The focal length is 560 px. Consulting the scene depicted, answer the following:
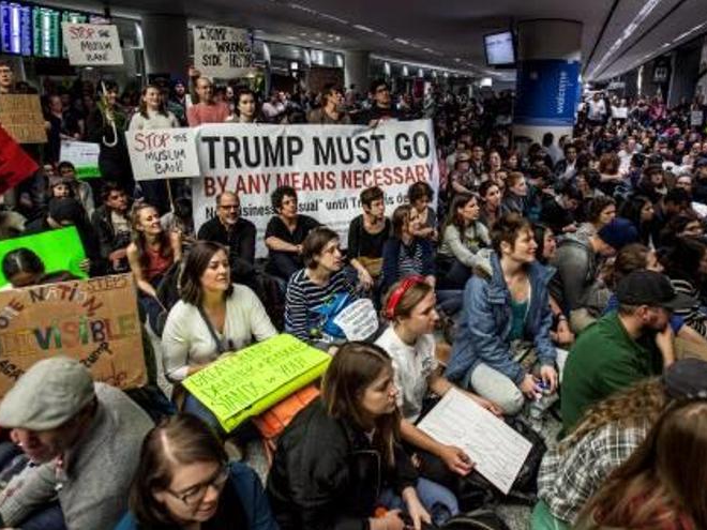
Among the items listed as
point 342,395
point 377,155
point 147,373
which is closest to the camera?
point 342,395

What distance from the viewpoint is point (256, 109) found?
7423 mm

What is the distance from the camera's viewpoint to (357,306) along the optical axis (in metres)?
3.82

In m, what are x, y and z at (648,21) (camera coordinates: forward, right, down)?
(17.93, 9.31, -7.67)

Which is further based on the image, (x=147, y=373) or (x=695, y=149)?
(x=695, y=149)

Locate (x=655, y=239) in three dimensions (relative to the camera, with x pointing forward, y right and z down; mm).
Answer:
(6574, 3488, -297)

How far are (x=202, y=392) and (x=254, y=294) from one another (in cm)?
94

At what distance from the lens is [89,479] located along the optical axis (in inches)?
78.4

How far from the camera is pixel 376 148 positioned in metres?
6.35

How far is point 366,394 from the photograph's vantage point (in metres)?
2.28

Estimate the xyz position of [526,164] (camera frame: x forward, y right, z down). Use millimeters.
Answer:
(11219, 3425, -1995)

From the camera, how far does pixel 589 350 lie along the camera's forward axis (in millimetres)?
2817

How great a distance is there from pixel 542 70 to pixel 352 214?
9.86 metres

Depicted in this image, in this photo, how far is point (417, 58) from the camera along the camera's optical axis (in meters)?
32.7

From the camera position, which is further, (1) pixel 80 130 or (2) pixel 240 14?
(2) pixel 240 14

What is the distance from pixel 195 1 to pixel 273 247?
443 inches

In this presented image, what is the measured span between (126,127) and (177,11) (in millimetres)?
10454

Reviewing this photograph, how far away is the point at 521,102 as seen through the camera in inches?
575

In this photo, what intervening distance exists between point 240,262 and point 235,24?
16.7 metres

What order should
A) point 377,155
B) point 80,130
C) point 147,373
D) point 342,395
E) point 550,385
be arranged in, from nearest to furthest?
point 342,395 < point 147,373 < point 550,385 < point 377,155 < point 80,130

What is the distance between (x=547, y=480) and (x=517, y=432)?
104 cm

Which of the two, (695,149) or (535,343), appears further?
(695,149)

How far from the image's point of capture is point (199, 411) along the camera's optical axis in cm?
299
